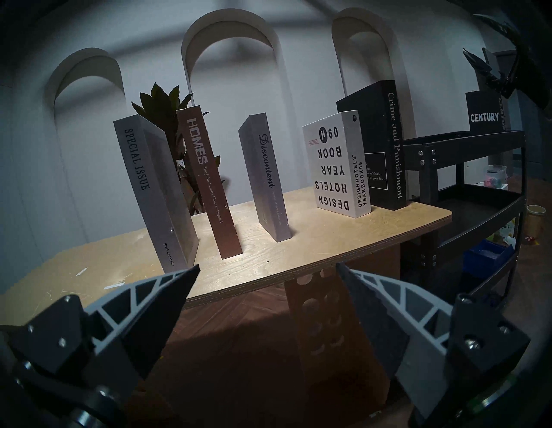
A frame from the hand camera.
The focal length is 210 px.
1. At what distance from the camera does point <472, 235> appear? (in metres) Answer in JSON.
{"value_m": 0.49}
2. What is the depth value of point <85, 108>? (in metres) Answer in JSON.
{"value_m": 1.49}
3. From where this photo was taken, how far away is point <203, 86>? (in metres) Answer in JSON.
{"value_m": 1.68}
